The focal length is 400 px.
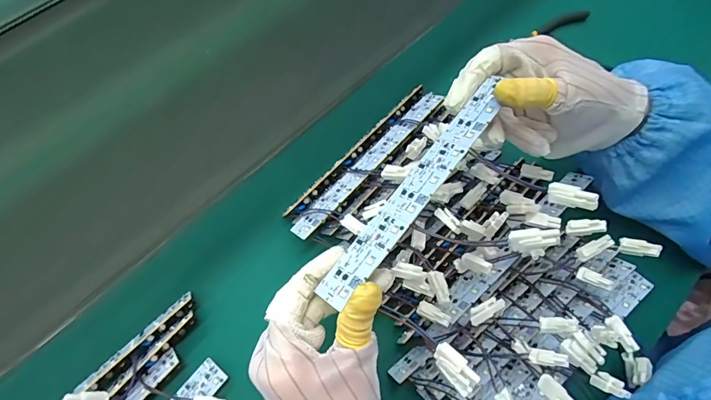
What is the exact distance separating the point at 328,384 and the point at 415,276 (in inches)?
4.39

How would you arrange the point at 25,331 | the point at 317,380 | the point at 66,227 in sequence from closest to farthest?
the point at 317,380, the point at 25,331, the point at 66,227

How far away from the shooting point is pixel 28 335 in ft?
1.398

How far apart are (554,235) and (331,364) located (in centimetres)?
14.0

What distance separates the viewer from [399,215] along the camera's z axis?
0.805 feet

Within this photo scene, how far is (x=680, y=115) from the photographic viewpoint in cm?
28.3

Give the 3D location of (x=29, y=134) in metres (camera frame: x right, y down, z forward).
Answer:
(-0.385, -0.078, 0.477)

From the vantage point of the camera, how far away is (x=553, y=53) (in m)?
0.279

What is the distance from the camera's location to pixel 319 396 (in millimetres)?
211

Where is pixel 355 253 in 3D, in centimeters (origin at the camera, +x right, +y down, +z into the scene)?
(0.0, 3.2, 24.0)

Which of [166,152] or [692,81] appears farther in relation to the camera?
[166,152]

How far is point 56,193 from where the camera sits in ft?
1.557

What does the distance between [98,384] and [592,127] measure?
16.59 inches

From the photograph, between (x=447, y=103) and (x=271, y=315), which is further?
(x=447, y=103)

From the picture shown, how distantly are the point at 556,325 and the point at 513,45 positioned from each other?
0.641 ft

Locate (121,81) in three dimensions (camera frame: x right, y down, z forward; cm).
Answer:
(-28.4, -14.4, 49.0)

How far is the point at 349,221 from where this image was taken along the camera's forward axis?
332mm

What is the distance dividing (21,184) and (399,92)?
0.512m

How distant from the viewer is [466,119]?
0.270 metres

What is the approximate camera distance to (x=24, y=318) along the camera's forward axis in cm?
43.1

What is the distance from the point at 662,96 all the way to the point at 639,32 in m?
0.493

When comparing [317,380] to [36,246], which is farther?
[36,246]

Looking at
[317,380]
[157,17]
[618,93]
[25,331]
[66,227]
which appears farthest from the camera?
[157,17]
